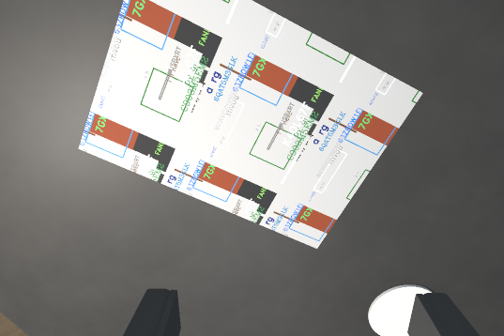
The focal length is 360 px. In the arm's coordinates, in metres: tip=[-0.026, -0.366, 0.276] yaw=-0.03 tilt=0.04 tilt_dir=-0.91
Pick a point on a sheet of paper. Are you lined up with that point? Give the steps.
Sheet of paper: at (238, 103)
Spot straight below the gripper: (260, 91)
Offset right in the picture ≈ -0.022 m
Offset up in the picture ≈ -0.013 m
Picture right, in the arm's axes = (cos(yaw), sin(yaw)) = (cos(-0.03), sin(-0.03)) = (1.000, -0.030)
Picture up, in the arm's axes = (-sin(yaw), cos(yaw)) = (0.030, 1.000)
Move = offset right × picture right + offset up × picture up = -0.022 × (1.000, -0.030) + (-0.013) × (0.030, 1.000) = (-0.022, -0.012) m
Goal = tip + move = (-0.026, -0.366) + (-0.022, -0.012) = (-0.048, -0.378) m
Length of the move = √((-0.022)² + (-0.012)²) = 0.025 m
Lined up (within 0.02 m)? 0.025 ≥ 0.02, so no
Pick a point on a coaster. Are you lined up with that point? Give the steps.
Coaster: at (394, 311)
Spot straight below the gripper: (260, 91)
Offset right in the picture ≈ 0.182 m
Offset up in the picture ≈ -0.288 m
Picture right, in the arm's axes = (cos(yaw), sin(yaw)) = (cos(-0.03), sin(-0.03)) = (1.000, -0.030)
Picture up, in the arm's axes = (-sin(yaw), cos(yaw)) = (0.030, 1.000)
Move = offset right × picture right + offset up × picture up = 0.182 × (1.000, -0.030) + (-0.288) × (0.030, 1.000) = (0.173, -0.293) m
Goal = tip + move = (-0.026, -0.366) + (0.173, -0.293) = (0.147, -0.659) m
Length of the move = √(0.173² + (-0.293)²) = 0.340 m
Lined up (within 0.02 m)? 0.340 ≥ 0.02, so no
